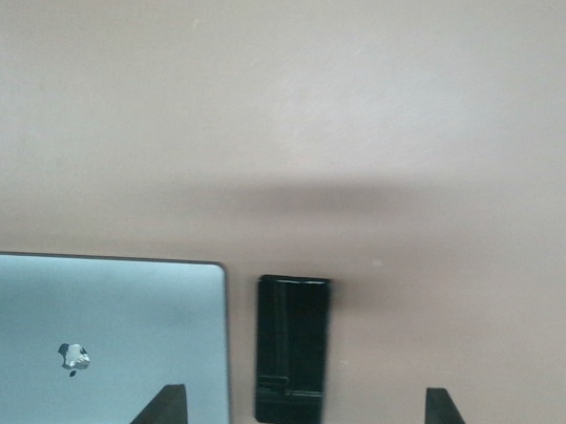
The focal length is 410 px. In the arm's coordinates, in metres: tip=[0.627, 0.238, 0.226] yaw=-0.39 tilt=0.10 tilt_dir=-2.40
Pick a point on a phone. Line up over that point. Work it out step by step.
Phone: pixel (292, 351)
Going straight down, the gripper lands at: (334, 262)
Gap right in the picture ≈ -0.042 m
Gap up in the picture ≈ -0.090 m
Picture right, in the arm's axes = (cos(yaw), sin(yaw)) = (cos(-0.39), sin(-0.39)) = (0.925, -0.380)
Picture up, in the arm's axes = (-sin(yaw), cos(yaw)) = (0.380, 0.925)
Move = gap right × picture right + gap up × picture up = -0.042 × (0.925, -0.380) + (-0.090) × (0.380, 0.925) = (-0.073, -0.067) m
New position = tip + move = (0.627, 0.238) + (-0.073, -0.067) = (0.554, 0.171) m
Distance to move = √((-0.073)² + (-0.067)²) = 0.099 m
Lined up to begin with (within 0.02 m)? 0.099 ≥ 0.02, so no
